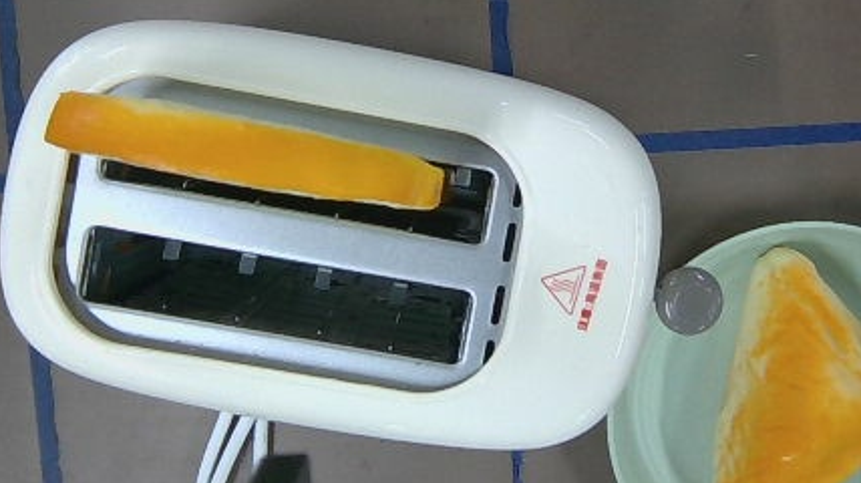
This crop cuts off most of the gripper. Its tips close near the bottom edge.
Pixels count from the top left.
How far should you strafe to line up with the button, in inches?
right 2.0

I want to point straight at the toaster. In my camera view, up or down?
up

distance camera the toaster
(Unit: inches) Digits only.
12.3

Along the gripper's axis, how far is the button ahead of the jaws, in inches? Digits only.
6.8

